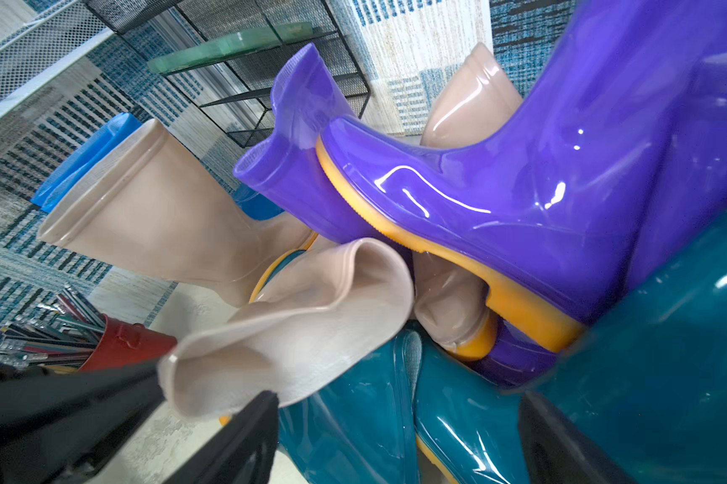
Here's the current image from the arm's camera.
Input: If this photo were rotated a full 360 degrees, would the toppled glossy teal boot near 679,383 end up to the right or left of the purple boot near 525,205? Return JSON.
Output: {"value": "right"}
Input: Which side should I shove the purple boot near 525,205 from, left or right, so it slides out of the frame across the more distant side edge? Return JSON.
Output: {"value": "right"}
